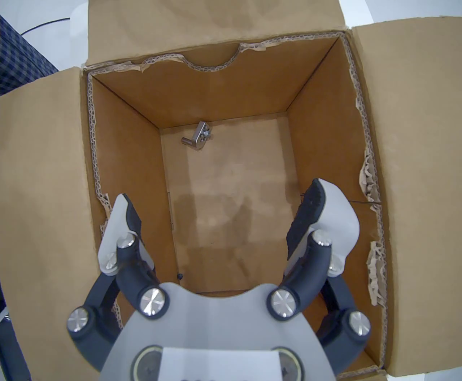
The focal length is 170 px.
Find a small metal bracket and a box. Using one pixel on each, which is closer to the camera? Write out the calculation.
Small metal bracket: at (203, 132), depth ≈ 26.9 cm
Box: at (299, 97), depth ≈ 22.9 cm
Depths: 22.9 < 26.9
Closer to the camera: box
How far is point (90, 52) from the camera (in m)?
0.14
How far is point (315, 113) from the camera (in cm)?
19.8
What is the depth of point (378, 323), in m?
0.13
